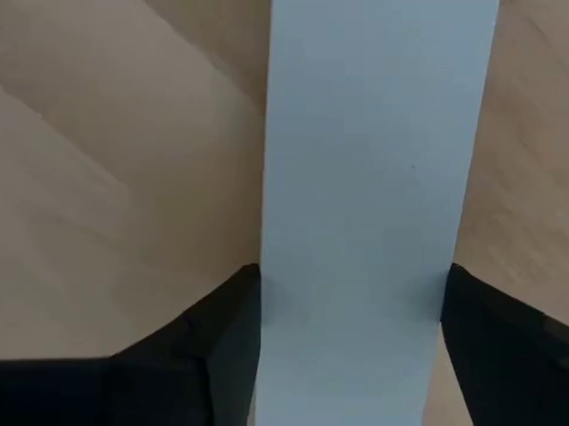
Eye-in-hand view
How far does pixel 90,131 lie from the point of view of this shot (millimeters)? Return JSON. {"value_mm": 118}
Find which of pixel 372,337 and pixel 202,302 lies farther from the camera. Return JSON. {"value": "pixel 372,337"}
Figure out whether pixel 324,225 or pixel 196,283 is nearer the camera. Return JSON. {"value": "pixel 324,225"}
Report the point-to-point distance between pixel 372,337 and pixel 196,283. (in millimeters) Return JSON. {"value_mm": 61}
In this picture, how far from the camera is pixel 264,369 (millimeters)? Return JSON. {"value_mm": 105}
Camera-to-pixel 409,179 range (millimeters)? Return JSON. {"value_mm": 90}
